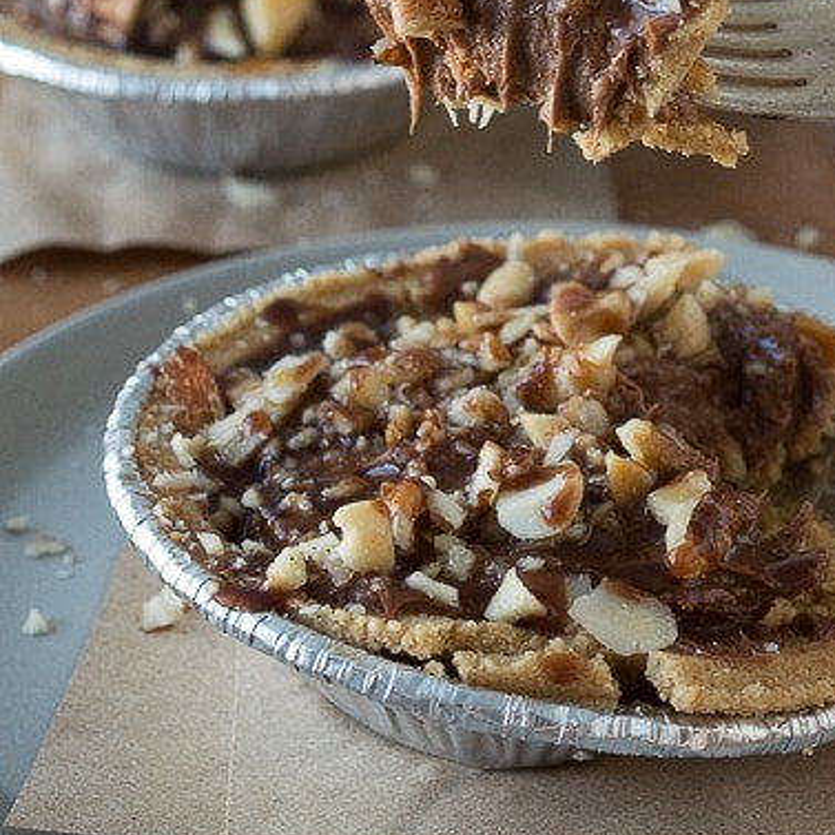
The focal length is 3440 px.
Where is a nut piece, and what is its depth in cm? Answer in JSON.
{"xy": [625, 619], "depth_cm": 47.0}
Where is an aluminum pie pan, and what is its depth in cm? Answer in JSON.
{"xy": [623, 729], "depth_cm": 45.8}
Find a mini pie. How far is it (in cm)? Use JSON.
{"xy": [530, 472], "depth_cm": 48.3}
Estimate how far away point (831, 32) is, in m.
0.525
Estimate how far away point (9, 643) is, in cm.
51.5
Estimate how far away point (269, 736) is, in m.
0.492
